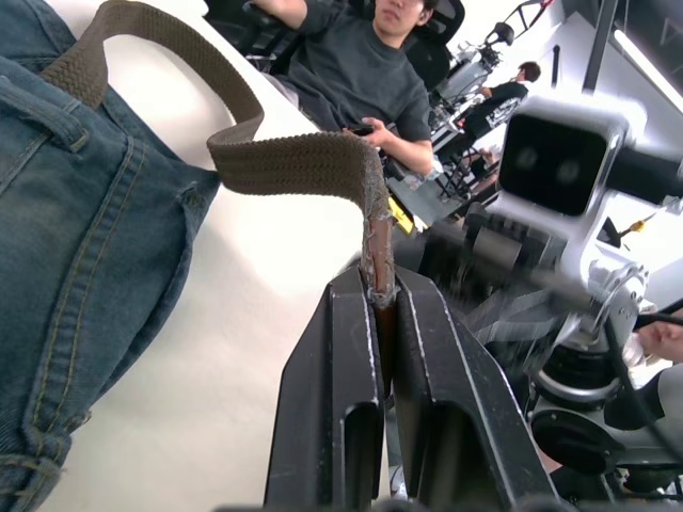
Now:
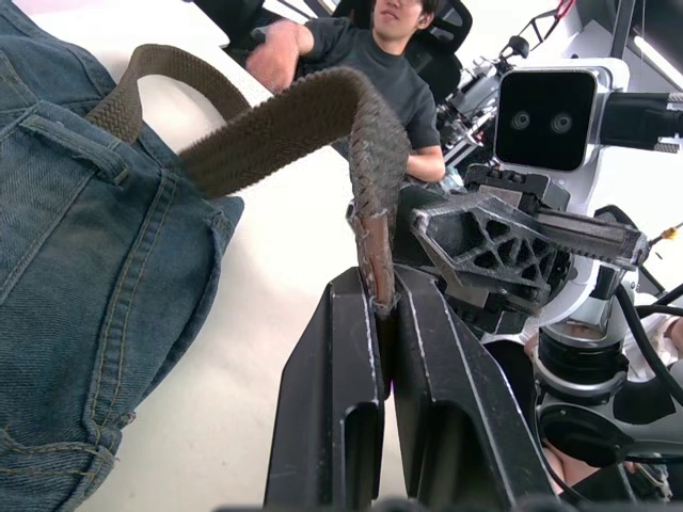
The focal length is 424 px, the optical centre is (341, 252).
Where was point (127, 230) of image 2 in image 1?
[86, 205]
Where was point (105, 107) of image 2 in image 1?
[62, 65]
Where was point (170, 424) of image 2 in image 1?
[131, 423]
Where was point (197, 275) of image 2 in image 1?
[166, 257]
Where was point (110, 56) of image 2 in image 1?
[71, 8]
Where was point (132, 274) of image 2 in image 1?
[90, 255]
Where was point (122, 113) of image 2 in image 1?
[83, 74]
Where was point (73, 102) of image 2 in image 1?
[24, 58]
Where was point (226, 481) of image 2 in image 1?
[195, 486]
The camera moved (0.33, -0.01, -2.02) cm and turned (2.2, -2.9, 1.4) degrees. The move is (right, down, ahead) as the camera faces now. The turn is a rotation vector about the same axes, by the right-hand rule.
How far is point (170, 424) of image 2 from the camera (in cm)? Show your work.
Same point in image 1: (131, 423)
Lens distortion: small
With the camera's turn undone = (131, 423) rotated by (-2.2, 2.9, -1.4) degrees = (158, 443)
Parallax in y = 443 − 424 = 19 px
Pixels from centre = 443 − 252 = 191 px
Depth = (focal length × move down − pixels from centre × move ahead) / parallax = (424 × (-0.01) − 191 × (-2.02)) / 19 = (-4.24 − (-385.82)) / 19 = 381.58 / 19 = 20.1 cm
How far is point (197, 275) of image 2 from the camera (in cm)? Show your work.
Same point in image 1: (166, 257)
Lens distortion: small
With the camera's turn undone = (166, 257) rotated by (-2.2, 2.9, -1.4) degrees = (191, 277)
Parallax in x = 191 − 197 = -6 px, too small to triangulate
Depth ≈ 24.2 cm
